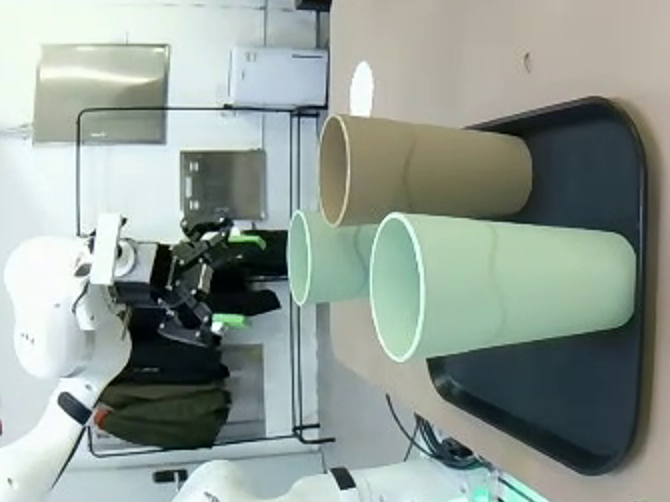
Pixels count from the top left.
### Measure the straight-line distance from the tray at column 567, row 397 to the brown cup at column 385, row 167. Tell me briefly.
I'd say 21.9 centimetres.

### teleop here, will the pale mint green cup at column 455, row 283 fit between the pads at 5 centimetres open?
no

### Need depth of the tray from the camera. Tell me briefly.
Roughly 54.2 centimetres from the viewpoint.

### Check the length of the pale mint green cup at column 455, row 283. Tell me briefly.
It measures roughly 16.9 centimetres.

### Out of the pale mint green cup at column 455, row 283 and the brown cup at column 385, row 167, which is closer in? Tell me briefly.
It looks like the pale mint green cup is nearer.

